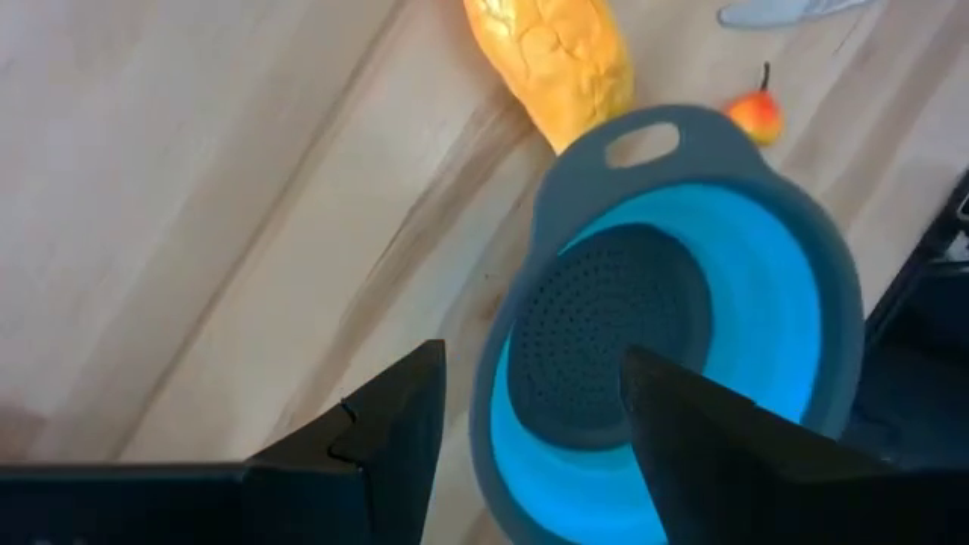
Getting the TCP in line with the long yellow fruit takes 1 cm right and 8 cm up.
